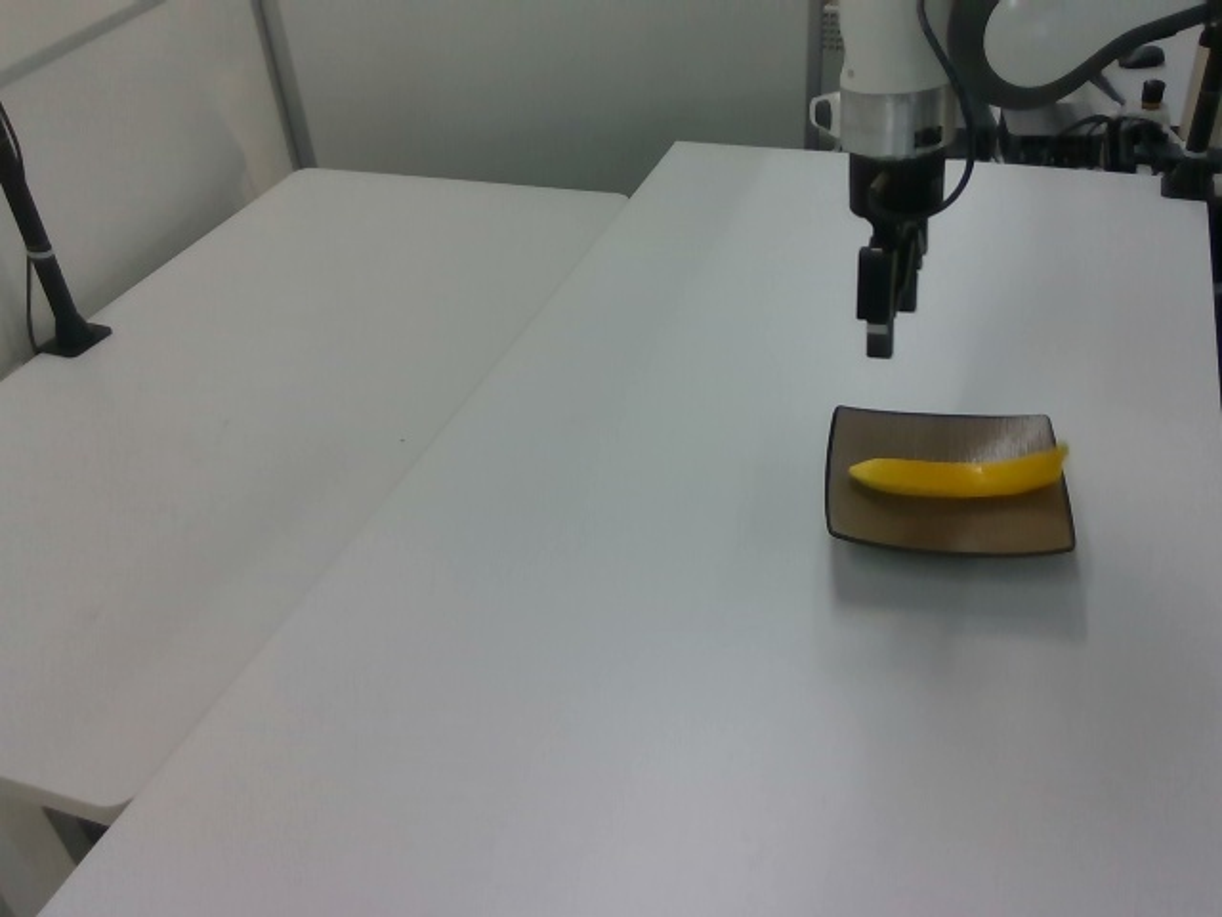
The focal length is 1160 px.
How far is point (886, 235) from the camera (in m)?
0.936
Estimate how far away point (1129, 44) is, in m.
0.754
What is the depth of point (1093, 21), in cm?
74.3
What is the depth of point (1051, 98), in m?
0.782
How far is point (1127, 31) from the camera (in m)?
0.748
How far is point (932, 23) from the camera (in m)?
0.845
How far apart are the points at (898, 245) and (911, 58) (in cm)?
14.7
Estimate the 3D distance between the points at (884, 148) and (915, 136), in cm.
2.4
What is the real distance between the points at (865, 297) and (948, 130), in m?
0.140
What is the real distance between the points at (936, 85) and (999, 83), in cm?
10.2
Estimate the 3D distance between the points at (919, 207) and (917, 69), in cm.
10.9
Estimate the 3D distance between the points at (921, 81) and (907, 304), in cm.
23.4
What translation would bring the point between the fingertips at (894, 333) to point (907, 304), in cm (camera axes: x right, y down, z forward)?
1.9, -2.9, 2.8
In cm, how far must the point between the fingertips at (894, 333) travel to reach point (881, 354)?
5.6
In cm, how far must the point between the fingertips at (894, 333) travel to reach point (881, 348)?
5.6
